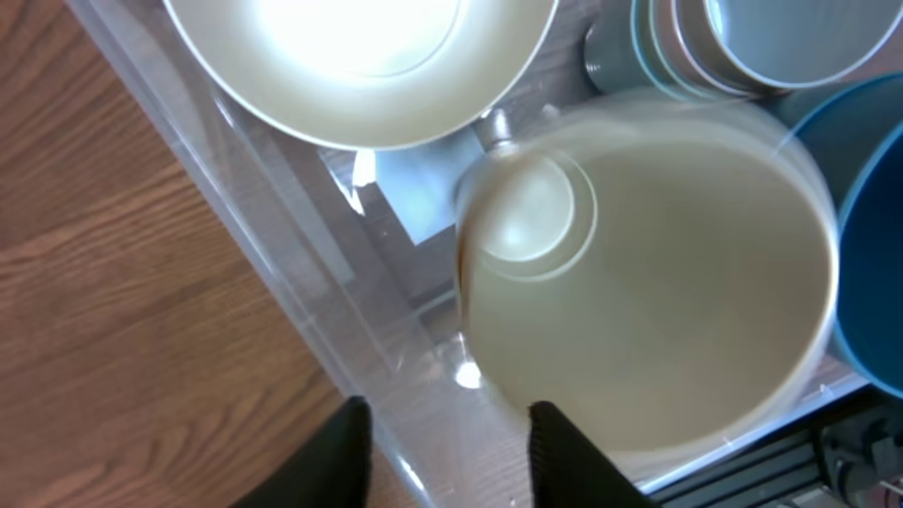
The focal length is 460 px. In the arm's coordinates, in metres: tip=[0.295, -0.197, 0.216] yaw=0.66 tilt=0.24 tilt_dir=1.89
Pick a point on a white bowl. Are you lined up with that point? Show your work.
White bowl: pixel (361, 72)
Where the gripper would land: (426, 231)
Offset right in the picture ≈ -0.036 m
Offset up in the picture ≈ 0.095 m
Picture right, in the arm's axes = (cos(yaw), sin(yaw)) = (cos(0.66), sin(0.66)) = (0.790, 0.613)
Picture up, in the arm's axes = (-sin(yaw), cos(yaw)) = (-0.613, 0.790)
Move = offset right × picture right + offset up × picture up = -0.036 × (0.790, 0.613) + 0.095 × (-0.613, 0.790) = (-0.087, 0.053) m
Goal = tip + move = (0.295, -0.197) + (-0.087, 0.053) = (0.208, -0.144) m
Length of the move = √((-0.087)² + 0.053²) = 0.102 m
Lined up (within 0.02 m)? 0.102 ≥ 0.02, so no
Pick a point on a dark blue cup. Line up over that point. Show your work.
Dark blue cup: pixel (844, 117)
Where the gripper would land: (426, 231)
Offset right in the picture ≈ 0.113 m
Offset up in the picture ≈ 0.064 m
Picture right, in the arm's axes = (cos(yaw), sin(yaw)) = (cos(0.66), sin(0.66)) = (0.790, 0.613)
Picture up, in the arm's axes = (-sin(yaw), cos(yaw)) = (-0.613, 0.790)
Move = offset right × picture right + offset up × picture up = 0.113 × (0.790, 0.613) + 0.064 × (-0.613, 0.790) = (0.050, 0.120) m
Goal = tip + move = (0.295, -0.197) + (0.050, 0.120) = (0.345, -0.077) m
Length of the move = √(0.050² + 0.120²) = 0.130 m
Already lined up (within 0.02 m)? 0.130 ≥ 0.02, so no
